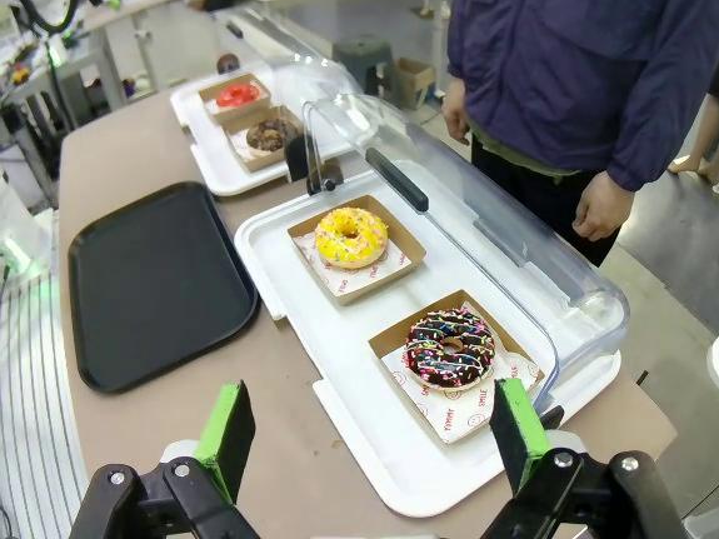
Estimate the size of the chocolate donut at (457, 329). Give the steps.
Real span ≈ 9.6 cm
Opposite edges: (402, 354), (495, 345)
Span in the image = √((495 - 402)² + (354 - 345)²) = 93 px
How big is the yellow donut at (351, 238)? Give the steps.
Real span ≈ 9.2 cm
Opposite edges: (315, 238), (387, 238)
Span in the image = 387 - 315 = 72 px
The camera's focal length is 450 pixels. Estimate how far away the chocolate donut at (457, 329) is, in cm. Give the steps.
Depth = focal length × real span / span in the image = 450 × 9.6 / 93 = 46.5 cm
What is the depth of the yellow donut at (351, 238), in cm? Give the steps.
Depth = focal length × real span / span in the image = 450 × 9.2 / 72 = 57.5 cm
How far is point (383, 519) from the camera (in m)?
0.370
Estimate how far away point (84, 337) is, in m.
0.507
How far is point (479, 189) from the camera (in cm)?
43.0
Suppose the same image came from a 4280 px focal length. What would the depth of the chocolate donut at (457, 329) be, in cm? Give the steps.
Depth = focal length × real span / span in the image = 4280 × 9.6 / 93 = 441.8 cm
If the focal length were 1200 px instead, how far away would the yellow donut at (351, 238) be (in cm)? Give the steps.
Depth = focal length × real span / span in the image = 1200 × 9.2 / 72 = 153.3 cm
